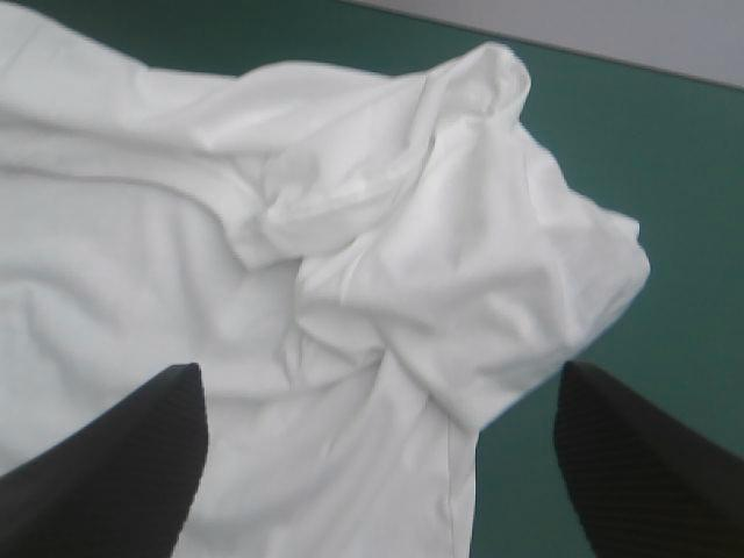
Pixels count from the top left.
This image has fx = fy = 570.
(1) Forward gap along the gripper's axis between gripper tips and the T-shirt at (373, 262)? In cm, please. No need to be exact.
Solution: 17 cm
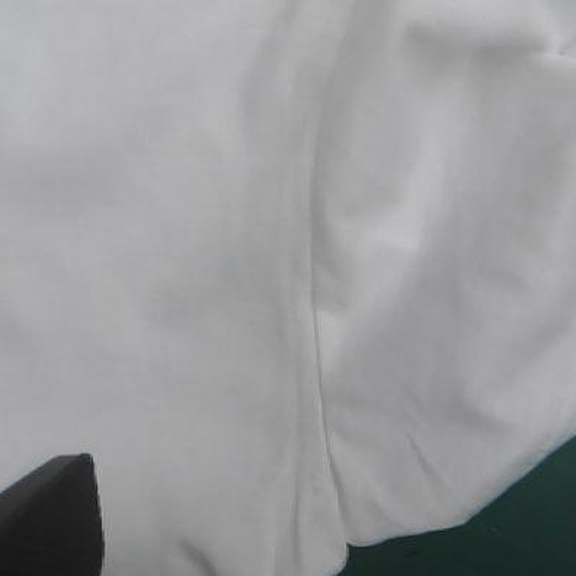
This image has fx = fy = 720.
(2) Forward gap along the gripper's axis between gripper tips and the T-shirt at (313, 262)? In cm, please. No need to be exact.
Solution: 9 cm
